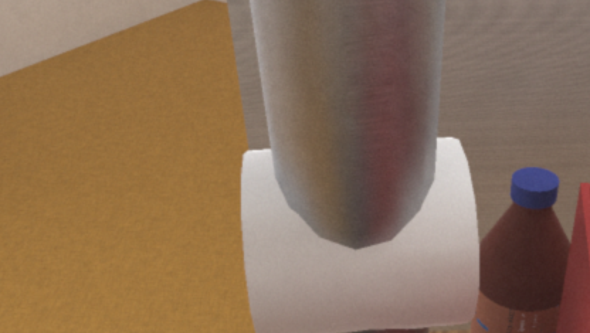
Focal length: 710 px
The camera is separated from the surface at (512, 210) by 0.445 m.
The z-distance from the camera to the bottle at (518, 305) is 0.446 m.
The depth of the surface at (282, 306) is 0.359 m.
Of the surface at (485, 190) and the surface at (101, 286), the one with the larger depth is the surface at (101, 286).
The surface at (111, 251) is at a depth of 2.303 m.
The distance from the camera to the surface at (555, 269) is 0.436 m.
